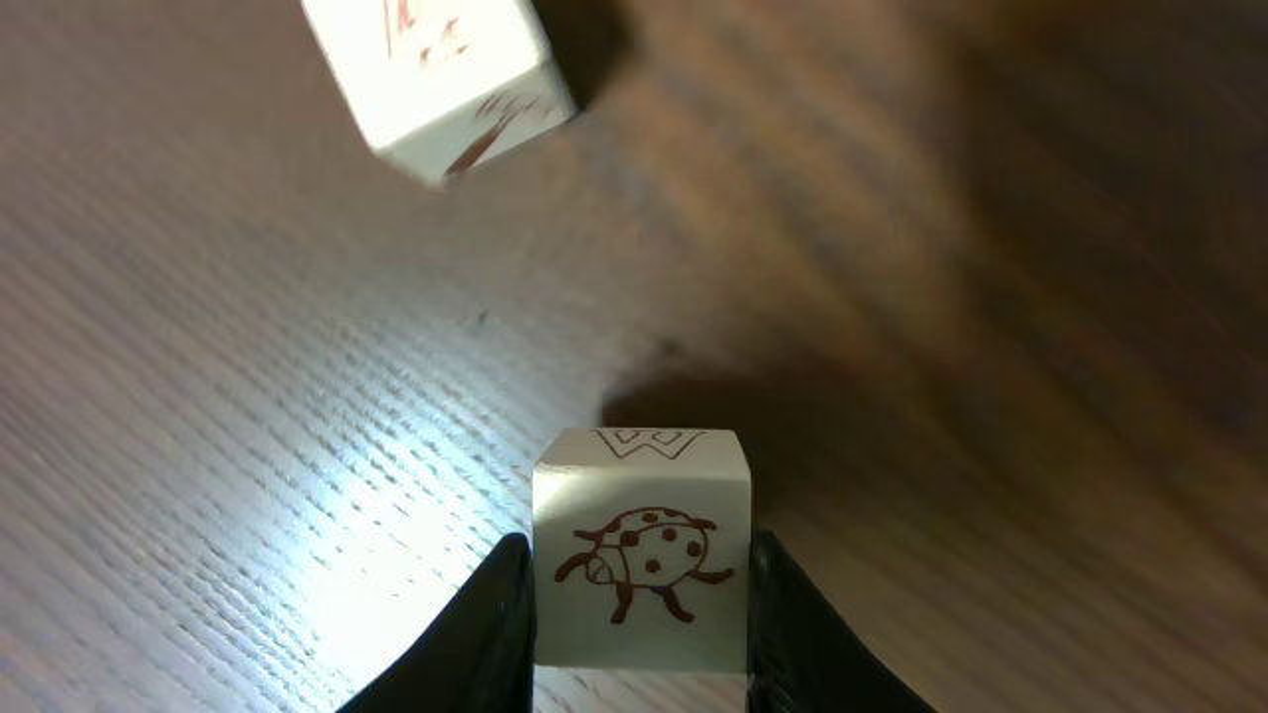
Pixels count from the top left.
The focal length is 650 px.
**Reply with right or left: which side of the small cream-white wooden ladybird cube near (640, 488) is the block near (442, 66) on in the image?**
left

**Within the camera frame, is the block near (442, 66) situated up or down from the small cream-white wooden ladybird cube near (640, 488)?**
up

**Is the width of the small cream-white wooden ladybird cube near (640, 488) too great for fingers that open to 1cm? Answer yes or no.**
yes

